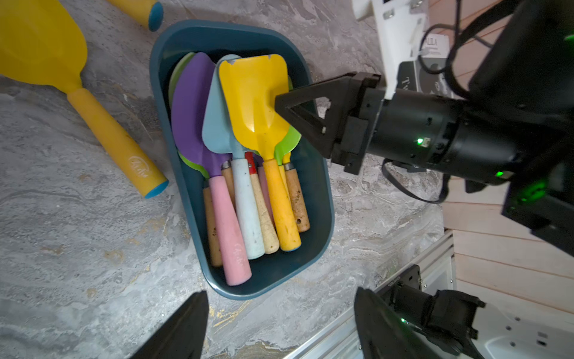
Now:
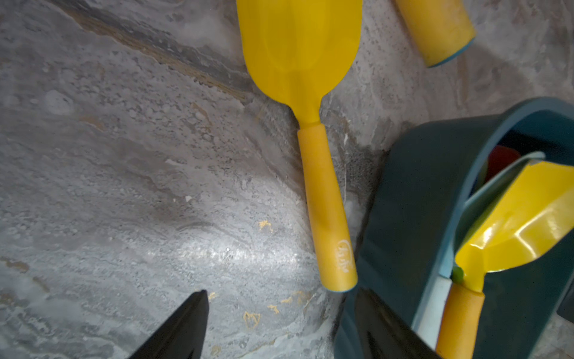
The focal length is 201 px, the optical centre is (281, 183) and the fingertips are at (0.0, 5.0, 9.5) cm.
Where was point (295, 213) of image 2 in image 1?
[109, 161]
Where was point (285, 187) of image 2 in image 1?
[88, 144]
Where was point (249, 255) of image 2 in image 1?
[82, 205]
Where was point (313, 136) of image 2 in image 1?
[78, 97]
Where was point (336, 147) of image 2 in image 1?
[120, 105]
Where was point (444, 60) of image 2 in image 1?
[148, 22]
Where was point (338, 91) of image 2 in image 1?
[98, 67]
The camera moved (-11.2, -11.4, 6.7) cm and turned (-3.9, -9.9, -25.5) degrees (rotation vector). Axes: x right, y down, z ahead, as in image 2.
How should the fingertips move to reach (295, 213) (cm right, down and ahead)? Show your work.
Same point in image 1: (109, 161)
Lens distortion: small
Corrected for the turn = (109, 161) rotated by (3.9, 9.9, 25.5) degrees = (184, 92)
Parallax in y = 92 - 213 = -121 px
Pixels from centre = 92 - 183 = -91 px
Depth = (focal length · move down - pixels from centre · move ahead) / parallax = (201 · (-11.4) - (-91) · 6.7) / (-121) = (-2291.4 - (-609.7)) / (-121) = -1681.7 / (-121) = 13.9 cm
Right of the camera = (x - centre x) · depth / focal length = (295 - 281) · 13.9 / 201 = 1.0 cm
Down from the camera = (y - centre y) · depth / focal length = (213 - 183) · 13.9 / 201 = 2.1 cm
Offset = (right, down, depth) - fingertips = (1.0, 2.1, 13.9) - (0.0, 5.0, 9.5) = (1.0, -2.9, 4.4) cm
Between the fingers? no
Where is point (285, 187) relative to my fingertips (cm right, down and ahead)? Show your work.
Same point in image 1: (88, 144)
Lens distortion: small
Corrected for the turn = (88, 144) rotated by (3.9, 9.9, 25.5) degrees = (174, 71)
Parallax in y = 71 - 187 = -116 px
Pixels from centre = 71 - 183 = -112 px
Depth = (focal length · move down - pixels from centre · move ahead) / parallax = (201 · (-11.4) - (-112) · 6.7) / (-116) = (-2291.4 - (-750.4)) / (-116) = -1541 / (-116) = 13.3 cm
Right of the camera = (x - centre x) · depth / focal length = (285 - 281) · 13.3 / 201 = 0.3 cm
Down from the camera = (y - centre y) · depth / focal length = (187 - 183) · 13.3 / 201 = 0.3 cm
Offset = (right, down, depth) - fingertips = (0.3, 0.3, 13.3) - (0.0, 5.0, 9.5) = (0.3, -4.7, 3.8) cm
Between the fingers? no
